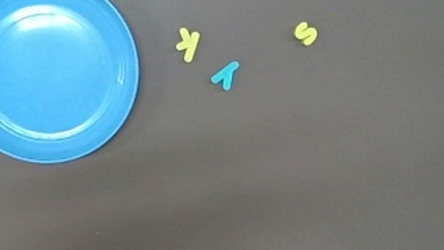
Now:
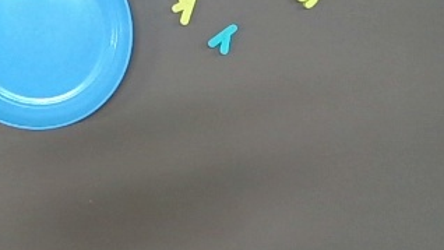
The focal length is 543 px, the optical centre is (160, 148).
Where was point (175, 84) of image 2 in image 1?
[179, 119]
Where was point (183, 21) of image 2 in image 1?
[187, 59]
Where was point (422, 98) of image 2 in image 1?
[420, 130]
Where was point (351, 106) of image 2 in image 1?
[351, 139]
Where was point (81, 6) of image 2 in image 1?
[90, 45]
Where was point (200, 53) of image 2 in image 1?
[203, 89]
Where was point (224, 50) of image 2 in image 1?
[226, 86]
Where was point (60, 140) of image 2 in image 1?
[69, 173]
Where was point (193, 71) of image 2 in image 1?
[197, 106]
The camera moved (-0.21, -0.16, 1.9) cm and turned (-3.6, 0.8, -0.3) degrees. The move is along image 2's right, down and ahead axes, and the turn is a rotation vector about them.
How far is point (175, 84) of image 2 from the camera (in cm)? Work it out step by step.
Same point in image 1: (179, 119)
Lens distortion: small
With the camera's turn undone = (179, 119) rotated by (3.6, -0.8, 0.3) degrees = (172, 85)
Parallax in x = 172 - 175 = -3 px, too small to triangulate
Depth by eye ≈ 58.7 cm
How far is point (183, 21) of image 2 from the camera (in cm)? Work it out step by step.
Same point in image 1: (187, 59)
Lens distortion: small
With the camera's turn undone = (187, 59) rotated by (3.6, -0.8, 0.3) degrees = (180, 24)
Parallax in x = 180 - 183 = -3 px, too small to triangulate
Depth by eye ≈ 56.5 cm
